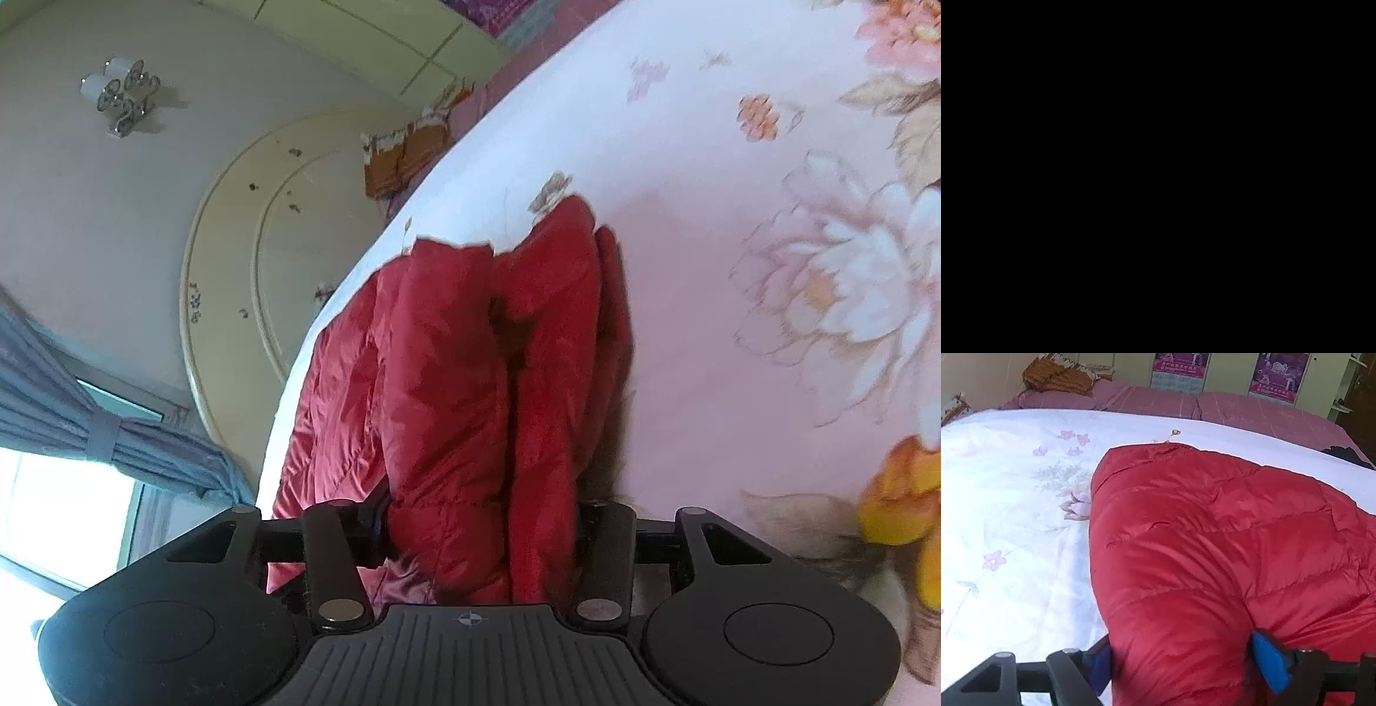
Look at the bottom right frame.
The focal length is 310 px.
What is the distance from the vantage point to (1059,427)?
399 millimetres

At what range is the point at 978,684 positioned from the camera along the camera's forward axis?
0.241 feet

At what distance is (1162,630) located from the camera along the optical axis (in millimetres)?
127

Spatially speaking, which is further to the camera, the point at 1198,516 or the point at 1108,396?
the point at 1108,396

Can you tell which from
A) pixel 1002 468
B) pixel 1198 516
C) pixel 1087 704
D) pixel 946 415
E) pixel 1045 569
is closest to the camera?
pixel 1087 704

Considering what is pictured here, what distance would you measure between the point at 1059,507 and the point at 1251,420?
1.326m

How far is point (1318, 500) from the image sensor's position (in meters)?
0.214

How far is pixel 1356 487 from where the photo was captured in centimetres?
43.0

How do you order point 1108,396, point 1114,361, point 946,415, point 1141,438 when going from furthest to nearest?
point 1114,361 > point 1108,396 > point 946,415 > point 1141,438

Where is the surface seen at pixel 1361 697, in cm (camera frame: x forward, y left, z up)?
(5.6, -5.1, -4.1)

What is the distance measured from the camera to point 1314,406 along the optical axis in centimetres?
208.8

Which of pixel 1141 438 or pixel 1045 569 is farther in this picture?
pixel 1141 438

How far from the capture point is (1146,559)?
0.158 m

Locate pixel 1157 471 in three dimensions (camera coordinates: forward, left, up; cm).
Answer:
(21.4, 0.1, 4.1)

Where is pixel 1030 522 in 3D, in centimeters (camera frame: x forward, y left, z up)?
(25.3, 11.2, 0.9)

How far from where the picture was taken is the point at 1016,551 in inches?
8.88

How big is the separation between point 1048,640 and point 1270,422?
151.5 centimetres

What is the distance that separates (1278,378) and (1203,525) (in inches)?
90.55

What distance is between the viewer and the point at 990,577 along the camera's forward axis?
20.4cm

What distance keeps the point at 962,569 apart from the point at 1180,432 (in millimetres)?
337

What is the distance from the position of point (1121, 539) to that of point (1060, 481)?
16.3cm

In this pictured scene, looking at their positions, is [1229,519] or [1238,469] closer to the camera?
[1229,519]

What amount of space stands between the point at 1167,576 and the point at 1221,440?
33.8cm
